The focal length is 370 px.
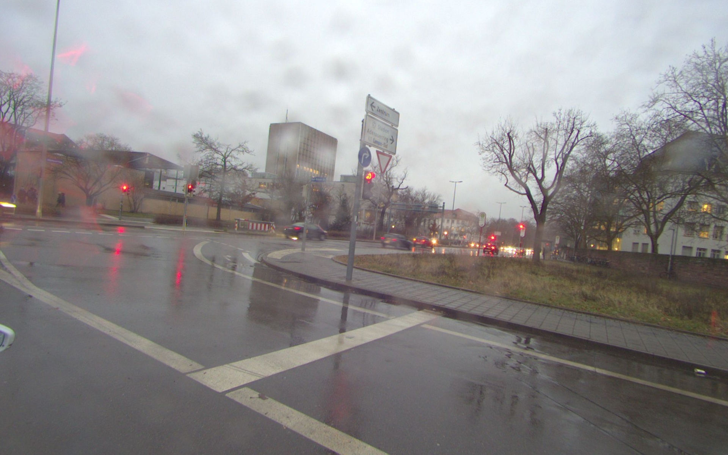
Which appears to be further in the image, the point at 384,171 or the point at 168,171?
the point at 168,171

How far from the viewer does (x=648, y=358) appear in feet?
21.9

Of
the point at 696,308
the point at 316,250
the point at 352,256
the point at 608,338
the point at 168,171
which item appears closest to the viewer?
the point at 608,338

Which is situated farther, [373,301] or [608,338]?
[373,301]

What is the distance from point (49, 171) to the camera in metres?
10.7

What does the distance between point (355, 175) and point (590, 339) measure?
715 centimetres

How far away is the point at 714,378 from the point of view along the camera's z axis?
6120mm

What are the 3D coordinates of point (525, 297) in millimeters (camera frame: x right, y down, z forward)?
(4544, 1639, 10659)

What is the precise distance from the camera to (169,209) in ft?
188

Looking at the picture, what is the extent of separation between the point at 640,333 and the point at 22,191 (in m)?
16.0

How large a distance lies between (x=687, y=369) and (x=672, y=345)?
1048mm

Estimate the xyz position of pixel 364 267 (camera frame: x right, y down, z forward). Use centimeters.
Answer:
(-2, 106, 1399)

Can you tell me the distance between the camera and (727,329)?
29.9ft

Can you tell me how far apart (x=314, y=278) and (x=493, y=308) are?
195 inches

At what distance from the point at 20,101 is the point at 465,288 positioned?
13.3 m

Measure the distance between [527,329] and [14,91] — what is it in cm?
1666

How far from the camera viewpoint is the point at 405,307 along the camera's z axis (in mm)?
8627

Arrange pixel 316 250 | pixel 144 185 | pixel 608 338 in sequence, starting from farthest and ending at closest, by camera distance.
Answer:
1. pixel 144 185
2. pixel 316 250
3. pixel 608 338

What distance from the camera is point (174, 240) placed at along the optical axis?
16565 millimetres

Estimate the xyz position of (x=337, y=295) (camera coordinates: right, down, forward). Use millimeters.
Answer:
(-678, 1335, 9036)

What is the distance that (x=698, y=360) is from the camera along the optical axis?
657 cm

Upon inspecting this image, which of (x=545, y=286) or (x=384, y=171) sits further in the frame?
(x=545, y=286)

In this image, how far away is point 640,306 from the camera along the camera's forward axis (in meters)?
10.6
